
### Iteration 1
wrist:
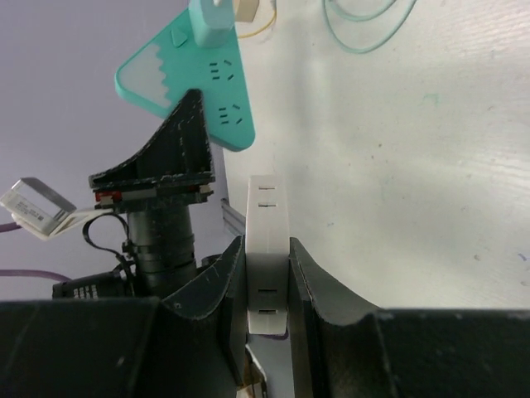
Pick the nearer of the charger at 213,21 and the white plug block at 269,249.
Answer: white plug block
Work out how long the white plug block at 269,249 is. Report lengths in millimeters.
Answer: 68

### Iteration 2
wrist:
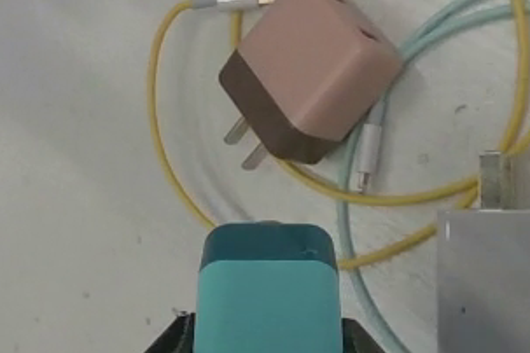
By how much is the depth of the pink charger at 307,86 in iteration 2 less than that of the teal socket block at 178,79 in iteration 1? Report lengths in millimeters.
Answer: 82
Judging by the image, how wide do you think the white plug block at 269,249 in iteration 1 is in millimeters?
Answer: 15
